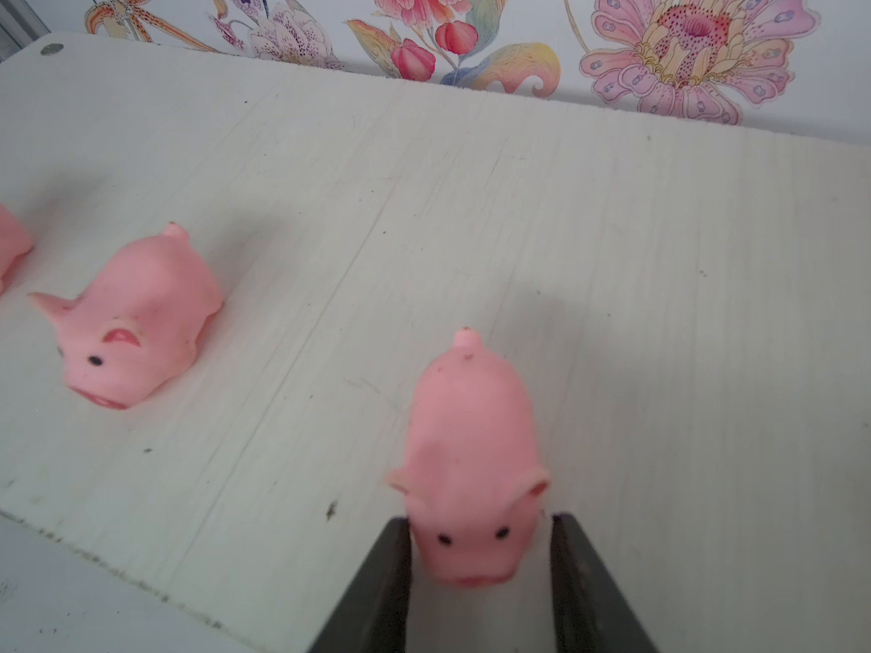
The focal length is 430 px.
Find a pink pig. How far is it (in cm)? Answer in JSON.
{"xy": [131, 324], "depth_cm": 10.7}
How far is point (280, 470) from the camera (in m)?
0.112
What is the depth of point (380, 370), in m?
0.126
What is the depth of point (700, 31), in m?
0.305
